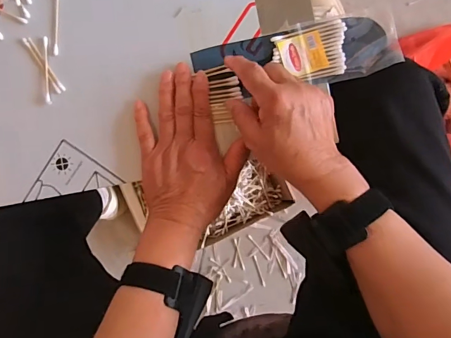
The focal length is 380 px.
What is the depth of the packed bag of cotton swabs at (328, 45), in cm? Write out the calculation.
Edge pixels: (272, 61), (385, 30)
True size ≈ 11.9 cm
Size in pixels = sqrt((385 - 272)^2 + (61 - 30)^2) = 117 px
Distance = focal length * true size / size in pixels = 380 * 11.9 / 117 = 38.6 cm
